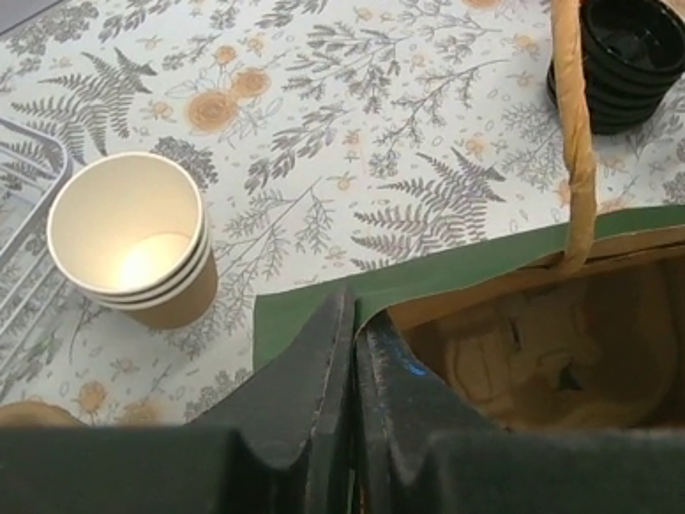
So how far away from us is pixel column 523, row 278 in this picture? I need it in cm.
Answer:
14 cm
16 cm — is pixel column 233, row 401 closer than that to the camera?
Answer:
yep
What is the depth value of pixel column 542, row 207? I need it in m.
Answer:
0.52 m
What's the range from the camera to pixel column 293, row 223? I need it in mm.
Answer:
519 mm
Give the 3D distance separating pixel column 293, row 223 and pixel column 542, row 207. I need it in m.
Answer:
0.19 m
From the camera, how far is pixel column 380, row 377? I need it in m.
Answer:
0.10 m
